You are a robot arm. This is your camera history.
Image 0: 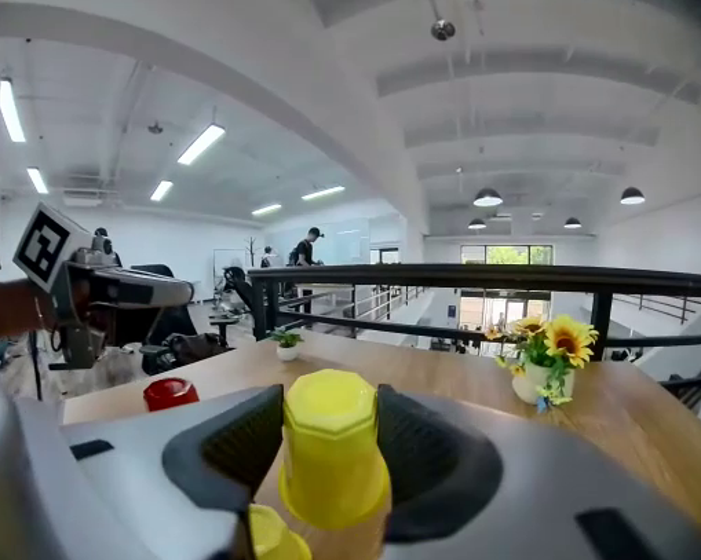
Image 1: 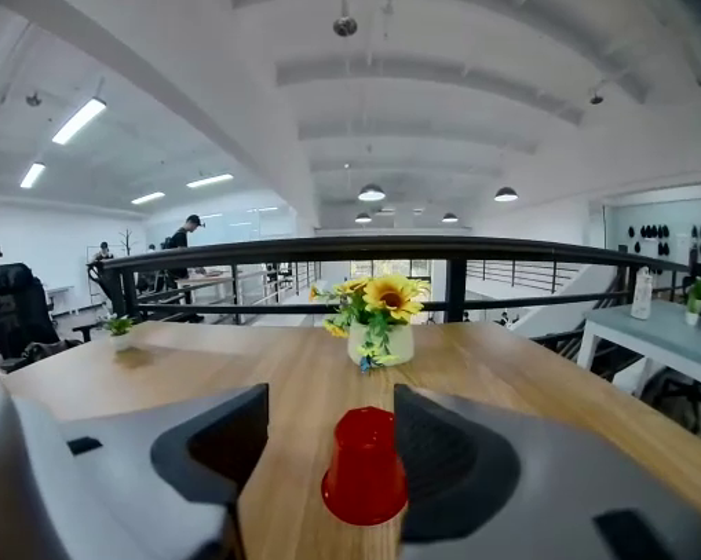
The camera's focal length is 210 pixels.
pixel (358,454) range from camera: 11 cm.
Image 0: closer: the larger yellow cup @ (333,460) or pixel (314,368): The larger yellow cup @ (333,460).
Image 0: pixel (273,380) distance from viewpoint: 43 cm.
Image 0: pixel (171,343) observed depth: 87 cm.
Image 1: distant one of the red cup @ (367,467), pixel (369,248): Pixel (369,248).
